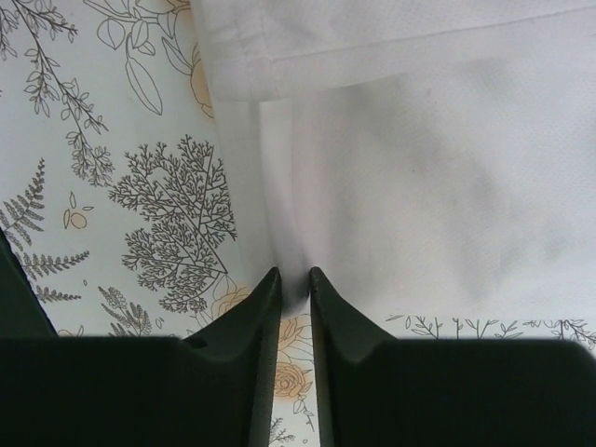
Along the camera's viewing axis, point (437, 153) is 12.4 centimeters out.
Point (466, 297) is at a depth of 15.3 centimeters.
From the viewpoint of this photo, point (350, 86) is 11.8 centimeters away.
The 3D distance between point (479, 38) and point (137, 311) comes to 17.8 centimeters.
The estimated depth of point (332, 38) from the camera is 10.6 centimeters.
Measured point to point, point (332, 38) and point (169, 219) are 9.5 centimeters apart.
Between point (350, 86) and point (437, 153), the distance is 3.7 centimeters.
